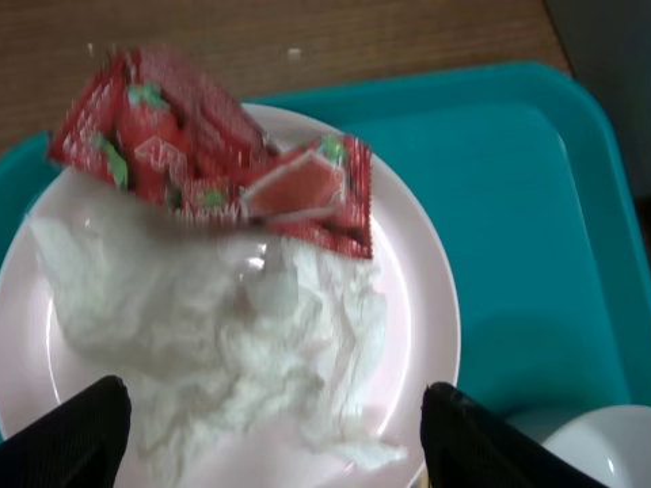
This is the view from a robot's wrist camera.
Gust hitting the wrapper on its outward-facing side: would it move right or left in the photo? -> Right
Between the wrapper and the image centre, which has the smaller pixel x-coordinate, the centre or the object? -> The object
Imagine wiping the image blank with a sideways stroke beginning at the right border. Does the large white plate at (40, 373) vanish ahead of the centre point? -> No
